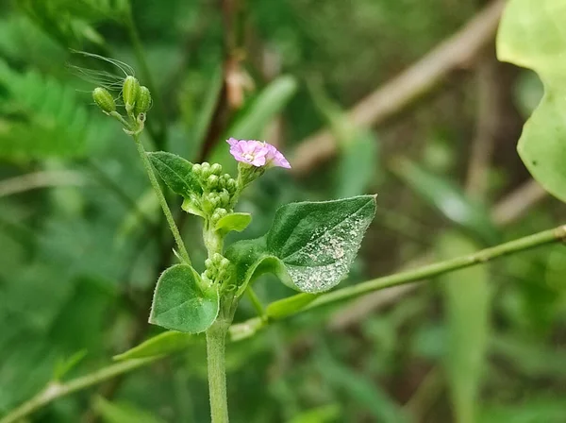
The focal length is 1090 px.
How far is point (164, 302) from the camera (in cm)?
12.9
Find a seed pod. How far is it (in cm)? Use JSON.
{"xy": [130, 93], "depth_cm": 13.6}
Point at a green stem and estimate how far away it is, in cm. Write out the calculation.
Position in the image: (161, 199)
Endpoints: (134, 134), (189, 263)
Span in the image = sqrt((189 - 134)^2 + (263 - 134)^2) = 140 px
True span: about 1.7 cm
Depth = focal length * true span / span in the image = 1090 * 1.7 / 140 = 13.2 cm
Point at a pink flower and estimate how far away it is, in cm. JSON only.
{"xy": [257, 153], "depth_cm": 13.9}
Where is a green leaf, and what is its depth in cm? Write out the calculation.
Position in the image: (307, 245)
Endpoints: (237, 273), (374, 212)
Span in the image = sqrt((374 - 237)^2 + (273 - 212)^2) = 150 px
True span: about 1.9 cm
Depth = focal length * true span / span in the image = 1090 * 1.9 / 150 = 13.8 cm
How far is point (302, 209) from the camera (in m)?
0.140
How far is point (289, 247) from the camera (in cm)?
14.0
